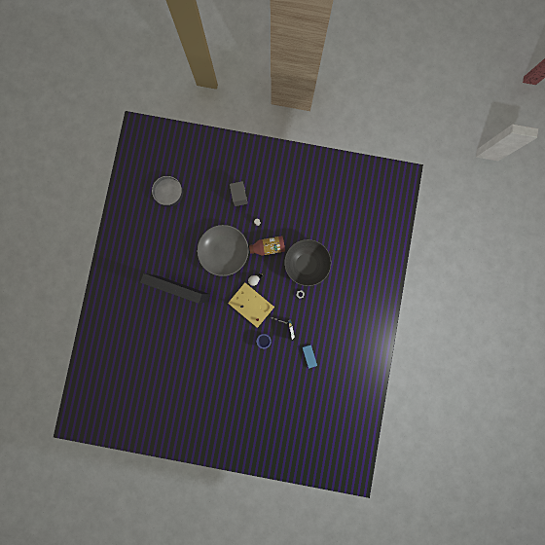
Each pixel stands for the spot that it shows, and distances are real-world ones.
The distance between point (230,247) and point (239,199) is 16.9 centimeters.
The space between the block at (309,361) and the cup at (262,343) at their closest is 11.0 centimeters.
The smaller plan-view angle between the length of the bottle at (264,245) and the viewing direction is 80 deg.
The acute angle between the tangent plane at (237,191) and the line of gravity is 90 deg.
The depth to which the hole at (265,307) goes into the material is 0.7 centimeters.
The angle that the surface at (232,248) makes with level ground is 1 deg.
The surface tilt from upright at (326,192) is 90 deg.
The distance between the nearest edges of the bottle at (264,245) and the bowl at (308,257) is 1.3 centimeters.
